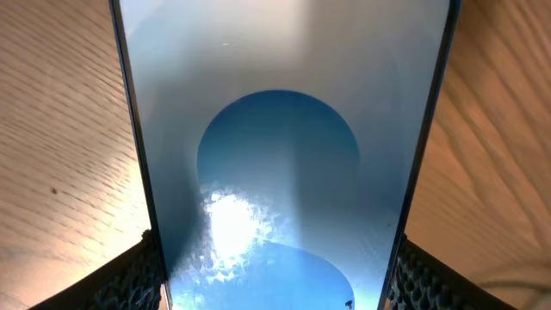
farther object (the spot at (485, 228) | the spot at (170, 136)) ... The spot at (485, 228)
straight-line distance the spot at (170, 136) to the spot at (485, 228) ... 25.4 centimeters
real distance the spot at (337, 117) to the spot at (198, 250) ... 5.9 centimeters
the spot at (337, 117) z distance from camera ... 7.3 centimeters
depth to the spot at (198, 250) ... 8.8 centimeters
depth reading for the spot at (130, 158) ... 15.3 centimeters
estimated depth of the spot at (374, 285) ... 9.3 centimeters
